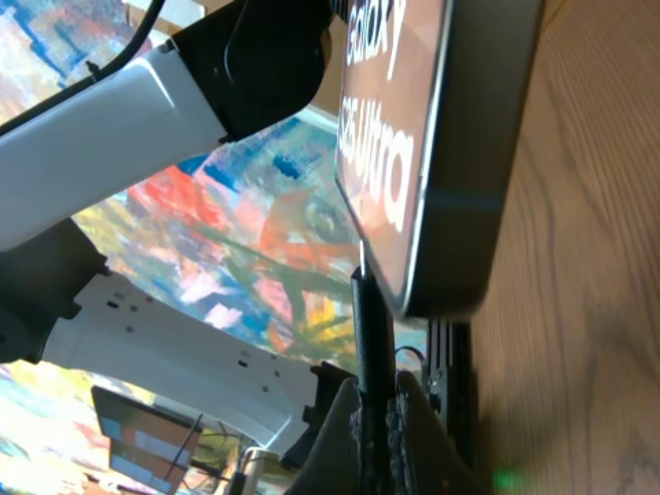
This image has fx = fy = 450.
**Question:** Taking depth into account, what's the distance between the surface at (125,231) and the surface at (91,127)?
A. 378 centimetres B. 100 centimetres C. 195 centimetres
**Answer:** B

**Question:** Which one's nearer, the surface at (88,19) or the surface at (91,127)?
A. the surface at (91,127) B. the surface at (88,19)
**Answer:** A

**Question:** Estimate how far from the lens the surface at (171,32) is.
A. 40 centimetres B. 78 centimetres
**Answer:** B

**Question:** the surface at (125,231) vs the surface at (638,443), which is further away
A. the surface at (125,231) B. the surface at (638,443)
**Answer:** A

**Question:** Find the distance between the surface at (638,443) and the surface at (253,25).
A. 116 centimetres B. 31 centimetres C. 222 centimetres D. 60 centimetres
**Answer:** B

